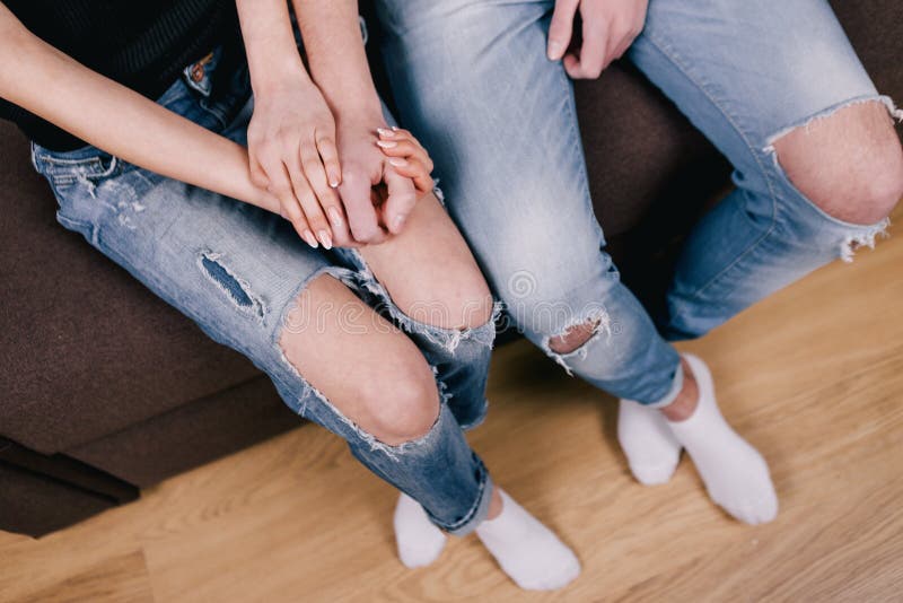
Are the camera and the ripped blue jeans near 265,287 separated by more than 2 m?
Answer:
no
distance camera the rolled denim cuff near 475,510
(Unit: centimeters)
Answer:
Estimated at 97.9 cm.
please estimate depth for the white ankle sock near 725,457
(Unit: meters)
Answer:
Close to 1.090 m.
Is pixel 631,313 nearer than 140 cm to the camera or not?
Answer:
yes
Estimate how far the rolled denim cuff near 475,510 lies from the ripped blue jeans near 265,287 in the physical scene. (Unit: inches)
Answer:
Roughly 15.4 in.
